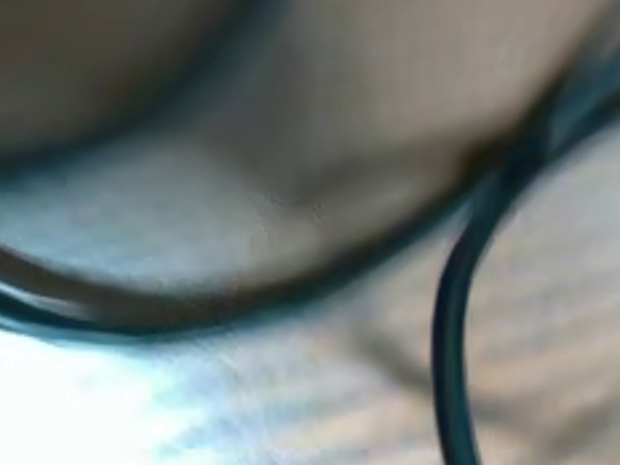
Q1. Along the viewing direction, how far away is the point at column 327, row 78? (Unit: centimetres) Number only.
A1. 12.6

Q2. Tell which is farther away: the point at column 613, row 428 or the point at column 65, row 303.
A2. point at column 613, row 428

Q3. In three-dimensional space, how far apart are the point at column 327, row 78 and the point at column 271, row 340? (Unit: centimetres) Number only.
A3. 4.1

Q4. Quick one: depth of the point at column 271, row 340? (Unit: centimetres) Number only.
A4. 13.6

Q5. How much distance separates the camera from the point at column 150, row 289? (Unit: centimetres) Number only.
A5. 12.2

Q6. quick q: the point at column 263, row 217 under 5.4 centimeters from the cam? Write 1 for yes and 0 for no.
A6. 0

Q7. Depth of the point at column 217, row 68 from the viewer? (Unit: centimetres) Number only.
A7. 11.7

